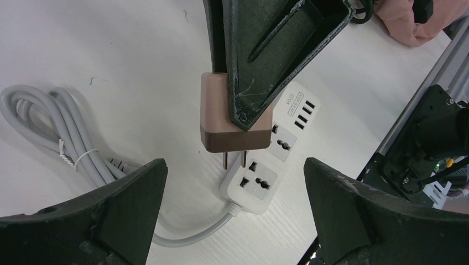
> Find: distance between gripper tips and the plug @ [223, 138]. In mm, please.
roughly 23 mm
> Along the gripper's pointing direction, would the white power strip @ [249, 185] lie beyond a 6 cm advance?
no
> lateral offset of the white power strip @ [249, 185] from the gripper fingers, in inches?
right 0.5 in
